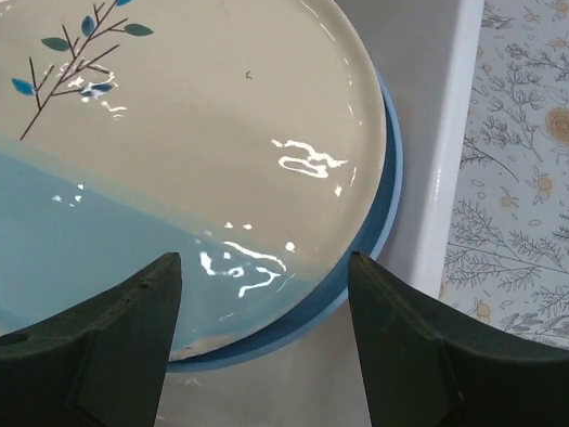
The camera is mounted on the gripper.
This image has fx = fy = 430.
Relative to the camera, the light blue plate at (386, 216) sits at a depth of 19 centimeters.
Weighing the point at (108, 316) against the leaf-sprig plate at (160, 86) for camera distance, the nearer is the point at (108, 316).
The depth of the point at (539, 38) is 42 centimeters.
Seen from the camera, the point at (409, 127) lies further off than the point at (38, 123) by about 4 centimeters.
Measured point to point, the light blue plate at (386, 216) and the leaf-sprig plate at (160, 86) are 12 centimeters apart.
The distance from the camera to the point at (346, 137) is 19 centimeters.
